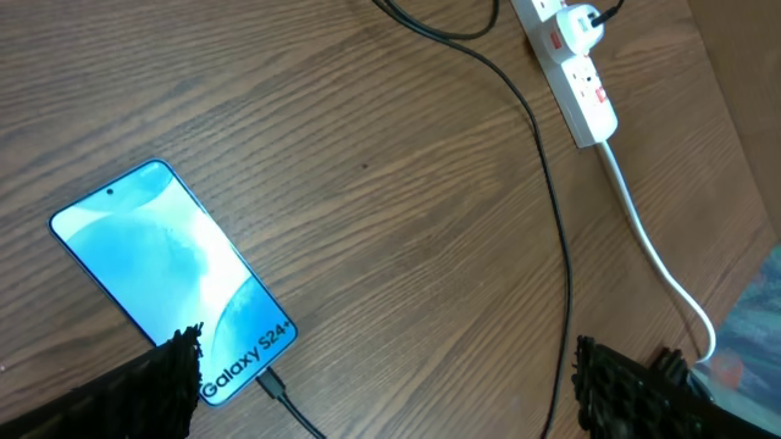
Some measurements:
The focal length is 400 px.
The side of the gripper that the white plug at (563, 34) is on is the right.
Counting only the direction the gripper points, the phone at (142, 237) is ahead of the jaw tips by 0.15 m.
The approach depth from the fingertips to the white plug at (563, 34) is about 0.38 m.
In the camera picture, the jaws need to travel toward the white plug at (563, 34) by going up.
